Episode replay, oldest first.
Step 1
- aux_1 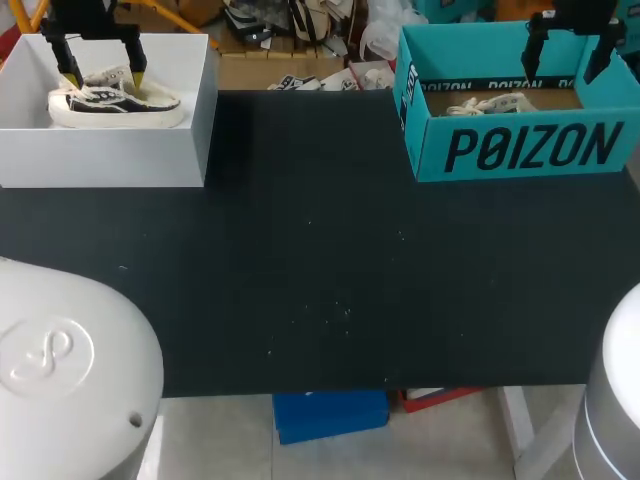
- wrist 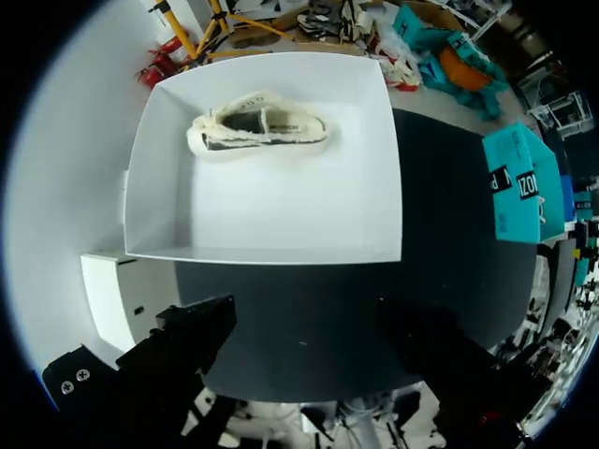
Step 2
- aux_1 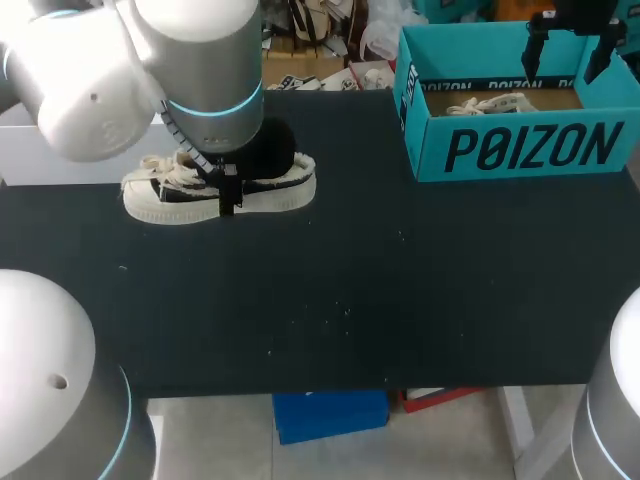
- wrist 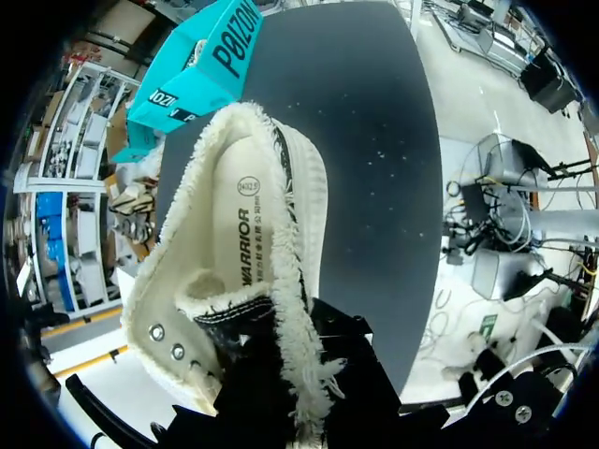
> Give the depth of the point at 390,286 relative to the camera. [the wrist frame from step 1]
Looks like 0.348m.
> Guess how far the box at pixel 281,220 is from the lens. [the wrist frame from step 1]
About 0.343m from the camera.
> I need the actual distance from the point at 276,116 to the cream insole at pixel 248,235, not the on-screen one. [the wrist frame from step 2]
I'd say 0.314m.
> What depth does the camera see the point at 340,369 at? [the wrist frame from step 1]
Maybe 0.350m.
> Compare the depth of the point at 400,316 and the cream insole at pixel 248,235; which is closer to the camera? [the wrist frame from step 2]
The cream insole at pixel 248,235, I think.
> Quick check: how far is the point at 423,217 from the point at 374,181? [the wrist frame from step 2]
Roughly 0.097m in a straight line.
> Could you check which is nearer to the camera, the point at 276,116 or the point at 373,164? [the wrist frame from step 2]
That would be the point at 373,164.
